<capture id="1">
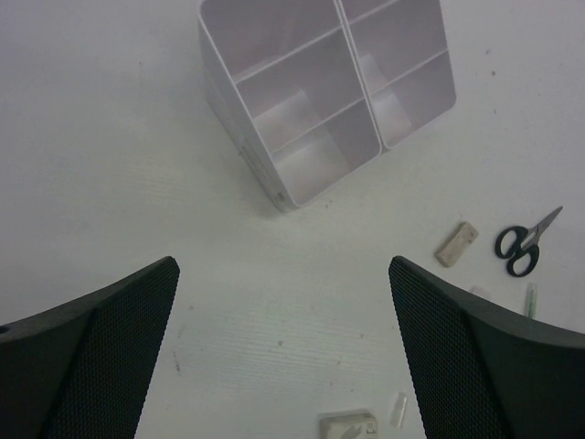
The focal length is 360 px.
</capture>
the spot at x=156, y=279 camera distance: 127 mm
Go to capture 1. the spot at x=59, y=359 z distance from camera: 76 mm
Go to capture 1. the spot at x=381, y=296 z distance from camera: 378 mm
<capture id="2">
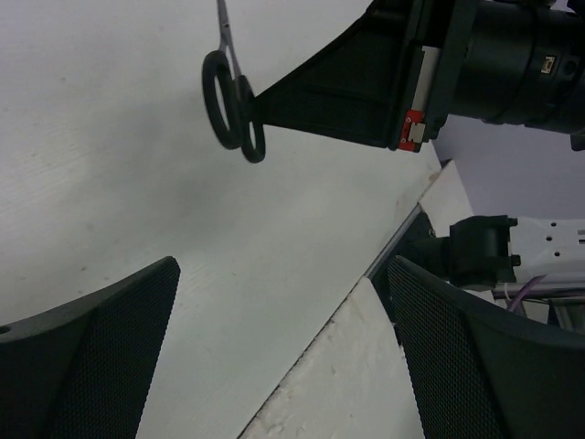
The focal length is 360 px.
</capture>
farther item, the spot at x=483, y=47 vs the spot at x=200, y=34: The spot at x=200, y=34
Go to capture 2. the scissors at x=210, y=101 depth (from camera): 154 mm
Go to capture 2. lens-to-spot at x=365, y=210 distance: 485 mm
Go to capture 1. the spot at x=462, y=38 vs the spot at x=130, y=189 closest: The spot at x=130, y=189
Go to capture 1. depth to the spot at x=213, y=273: 339 mm
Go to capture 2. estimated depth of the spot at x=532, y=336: 69 mm
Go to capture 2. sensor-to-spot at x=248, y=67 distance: 376 mm
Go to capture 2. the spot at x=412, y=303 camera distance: 122 mm
